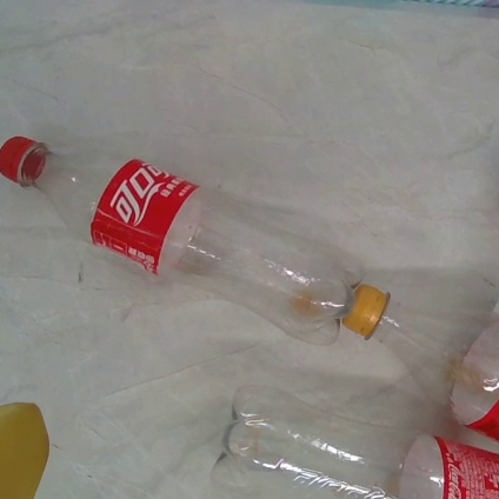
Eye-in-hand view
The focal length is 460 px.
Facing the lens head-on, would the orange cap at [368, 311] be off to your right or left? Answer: left
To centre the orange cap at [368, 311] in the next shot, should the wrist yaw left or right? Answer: right
